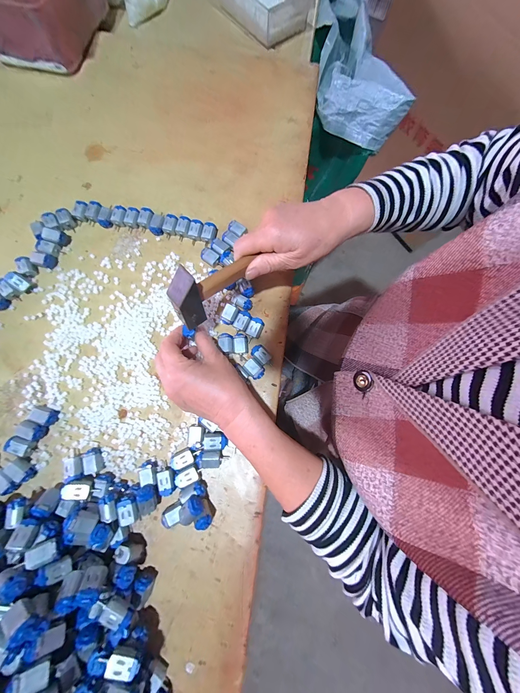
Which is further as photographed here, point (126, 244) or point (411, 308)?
point (126, 244)

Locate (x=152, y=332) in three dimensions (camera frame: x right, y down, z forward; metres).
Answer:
(-0.149, -0.020, 0.352)

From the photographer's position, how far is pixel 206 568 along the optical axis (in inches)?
11.36

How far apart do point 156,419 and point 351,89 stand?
614 millimetres

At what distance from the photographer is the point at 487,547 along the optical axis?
6.57 inches

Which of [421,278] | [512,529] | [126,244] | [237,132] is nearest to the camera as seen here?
[512,529]

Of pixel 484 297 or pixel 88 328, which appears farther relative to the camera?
pixel 88 328

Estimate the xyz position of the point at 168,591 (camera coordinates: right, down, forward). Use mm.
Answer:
(-103, 275, 286)

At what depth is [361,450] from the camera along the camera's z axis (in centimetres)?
26.1

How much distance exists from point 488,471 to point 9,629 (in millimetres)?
384

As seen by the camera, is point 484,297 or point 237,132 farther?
point 237,132

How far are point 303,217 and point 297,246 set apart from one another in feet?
0.10

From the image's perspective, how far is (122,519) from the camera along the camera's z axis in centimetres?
27.3

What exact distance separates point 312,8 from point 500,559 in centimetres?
85.8

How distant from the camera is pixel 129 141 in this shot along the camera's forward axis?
0.43 meters

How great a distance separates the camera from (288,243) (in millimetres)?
265

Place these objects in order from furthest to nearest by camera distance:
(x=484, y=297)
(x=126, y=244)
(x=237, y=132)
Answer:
1. (x=237, y=132)
2. (x=126, y=244)
3. (x=484, y=297)

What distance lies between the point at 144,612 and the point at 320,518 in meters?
0.22

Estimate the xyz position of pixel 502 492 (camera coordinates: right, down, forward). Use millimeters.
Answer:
(149, 90, 157)

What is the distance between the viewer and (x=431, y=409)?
205 millimetres

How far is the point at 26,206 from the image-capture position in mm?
398

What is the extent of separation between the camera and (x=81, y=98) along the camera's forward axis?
44.1 centimetres

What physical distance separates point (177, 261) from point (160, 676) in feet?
1.57
